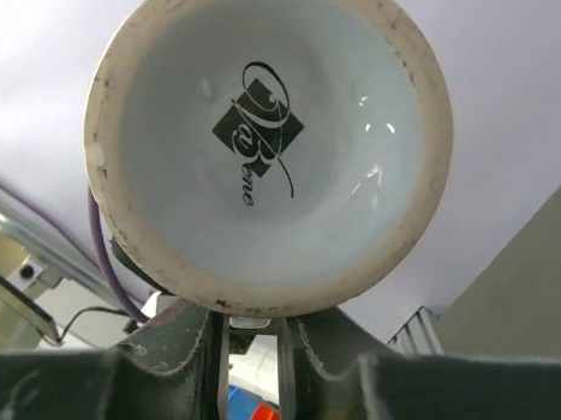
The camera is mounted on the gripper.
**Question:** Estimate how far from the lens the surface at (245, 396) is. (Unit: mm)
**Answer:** 1023

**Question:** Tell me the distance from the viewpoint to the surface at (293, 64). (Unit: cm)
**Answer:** 8.6

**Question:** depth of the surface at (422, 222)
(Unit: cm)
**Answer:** 8.8

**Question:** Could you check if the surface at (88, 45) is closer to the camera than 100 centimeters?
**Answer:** Yes.

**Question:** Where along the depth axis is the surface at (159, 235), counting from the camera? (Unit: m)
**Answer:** 0.086

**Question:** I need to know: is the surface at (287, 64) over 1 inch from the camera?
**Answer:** Yes.

